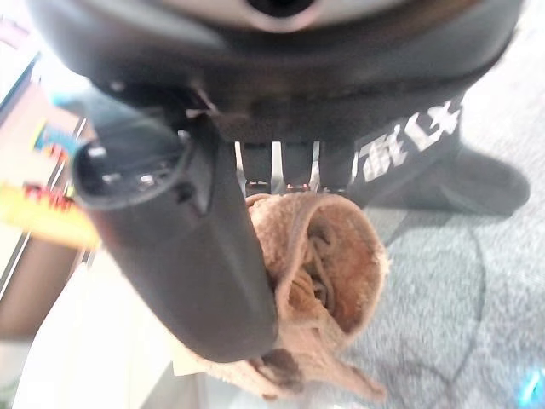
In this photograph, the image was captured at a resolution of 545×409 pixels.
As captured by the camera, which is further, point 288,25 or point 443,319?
point 443,319

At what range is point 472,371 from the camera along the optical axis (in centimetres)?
34.6

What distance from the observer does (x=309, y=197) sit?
0.287 ft

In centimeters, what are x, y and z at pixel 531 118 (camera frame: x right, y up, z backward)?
(41.5, 15.2, -40.5)

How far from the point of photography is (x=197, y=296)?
0.067 meters

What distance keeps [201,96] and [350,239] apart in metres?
0.075

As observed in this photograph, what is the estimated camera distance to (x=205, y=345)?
7.9 centimetres

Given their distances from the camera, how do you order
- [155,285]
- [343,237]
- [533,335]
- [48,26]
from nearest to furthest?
1. [48,26]
2. [155,285]
3. [343,237]
4. [533,335]

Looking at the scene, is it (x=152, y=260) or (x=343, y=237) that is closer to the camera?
(x=152, y=260)

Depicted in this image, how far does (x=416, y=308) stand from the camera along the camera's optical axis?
0.421 metres

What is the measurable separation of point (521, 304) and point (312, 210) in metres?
0.422

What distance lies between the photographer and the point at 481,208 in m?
0.389

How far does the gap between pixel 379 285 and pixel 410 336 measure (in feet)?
1.298

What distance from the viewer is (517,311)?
336mm

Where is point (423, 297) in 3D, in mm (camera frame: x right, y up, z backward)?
(247, -139, -422)

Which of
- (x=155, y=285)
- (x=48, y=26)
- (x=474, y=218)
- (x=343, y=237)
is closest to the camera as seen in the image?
(x=48, y=26)

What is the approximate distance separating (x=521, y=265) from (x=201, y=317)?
18.05 inches

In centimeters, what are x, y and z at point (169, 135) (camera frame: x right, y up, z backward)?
(-2.1, 1.6, -5.3)

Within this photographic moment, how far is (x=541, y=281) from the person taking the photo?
331 mm

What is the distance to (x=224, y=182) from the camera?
0.060 m

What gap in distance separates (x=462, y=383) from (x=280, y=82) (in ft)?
1.545

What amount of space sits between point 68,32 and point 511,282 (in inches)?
19.38

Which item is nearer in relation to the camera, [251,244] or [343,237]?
[251,244]
